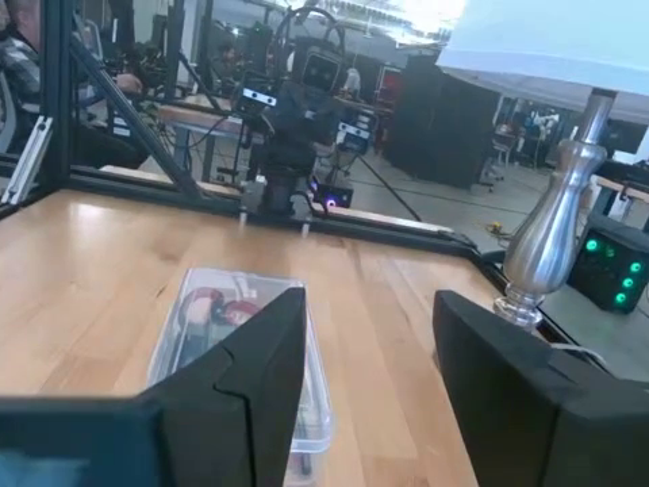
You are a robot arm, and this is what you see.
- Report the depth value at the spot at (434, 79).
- 3.74 m, roughly.
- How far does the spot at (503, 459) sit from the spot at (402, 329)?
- Straight line: 0.47 m.
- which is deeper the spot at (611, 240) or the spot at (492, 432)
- The spot at (611, 240) sits farther back.
